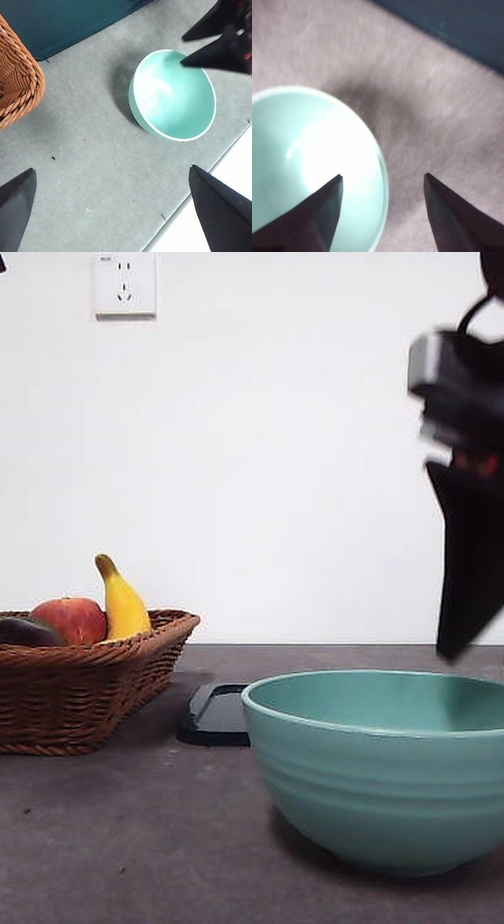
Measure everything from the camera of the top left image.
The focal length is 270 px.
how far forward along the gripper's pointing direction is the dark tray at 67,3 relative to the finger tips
Roughly 29.3 centimeters ahead of the tips.

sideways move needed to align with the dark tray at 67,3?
Approximately 6.5 centimeters to the left.

